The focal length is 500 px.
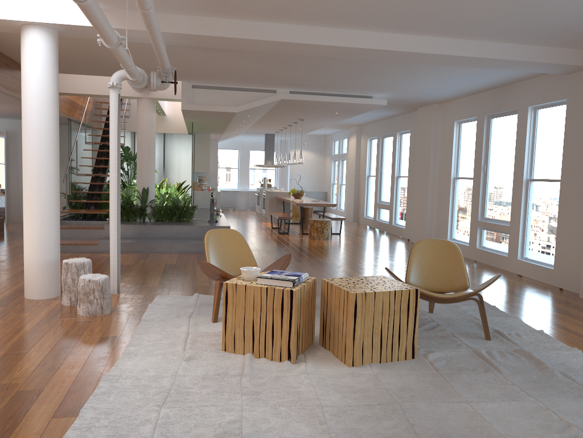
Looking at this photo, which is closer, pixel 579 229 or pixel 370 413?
pixel 370 413

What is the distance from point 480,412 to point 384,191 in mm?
9953

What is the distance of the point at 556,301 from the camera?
5.54m

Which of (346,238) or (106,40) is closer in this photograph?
(106,40)

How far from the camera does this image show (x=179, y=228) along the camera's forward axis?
340 inches

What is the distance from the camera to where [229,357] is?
355 centimetres

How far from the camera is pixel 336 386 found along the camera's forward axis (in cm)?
311

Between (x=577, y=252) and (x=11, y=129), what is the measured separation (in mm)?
11535

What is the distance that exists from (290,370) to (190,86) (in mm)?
5919

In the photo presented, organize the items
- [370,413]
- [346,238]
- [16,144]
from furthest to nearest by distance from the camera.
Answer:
[16,144], [346,238], [370,413]

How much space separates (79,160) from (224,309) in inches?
342

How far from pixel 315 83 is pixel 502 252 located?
3820mm

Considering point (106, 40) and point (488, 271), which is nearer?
point (106, 40)

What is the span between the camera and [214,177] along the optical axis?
607 inches

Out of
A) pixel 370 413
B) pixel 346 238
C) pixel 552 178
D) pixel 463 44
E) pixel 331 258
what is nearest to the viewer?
pixel 370 413

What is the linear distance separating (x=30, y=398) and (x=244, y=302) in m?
1.41

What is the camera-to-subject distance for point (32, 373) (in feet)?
10.5

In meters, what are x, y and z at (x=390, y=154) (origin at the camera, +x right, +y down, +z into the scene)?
(2.38, -1.56, 12.19)

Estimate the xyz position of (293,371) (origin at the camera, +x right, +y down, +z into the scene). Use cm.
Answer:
(1, 101, 333)

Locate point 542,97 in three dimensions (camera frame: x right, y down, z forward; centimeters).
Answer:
(332, -161, 668)

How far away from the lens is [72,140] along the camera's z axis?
10.3 m

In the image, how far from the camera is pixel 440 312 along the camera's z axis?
194 inches

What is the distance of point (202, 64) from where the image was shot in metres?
6.64
